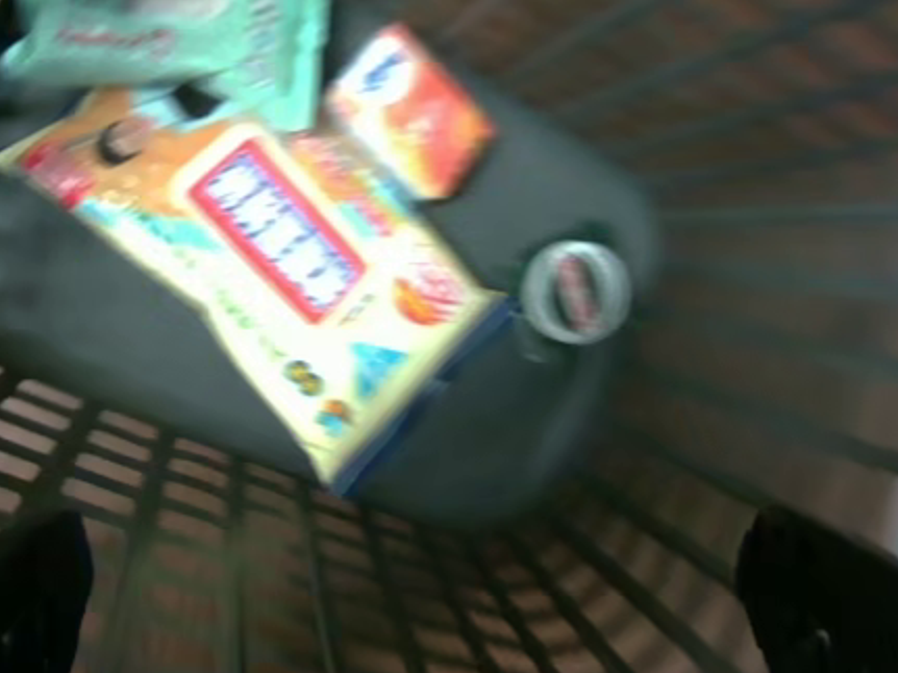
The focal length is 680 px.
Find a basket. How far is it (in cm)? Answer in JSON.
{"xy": [813, 73], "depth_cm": 23.1}
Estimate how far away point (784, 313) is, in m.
0.31
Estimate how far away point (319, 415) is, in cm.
32.2
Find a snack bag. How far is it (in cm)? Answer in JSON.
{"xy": [401, 105], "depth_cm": 32.6}
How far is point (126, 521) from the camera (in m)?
0.24
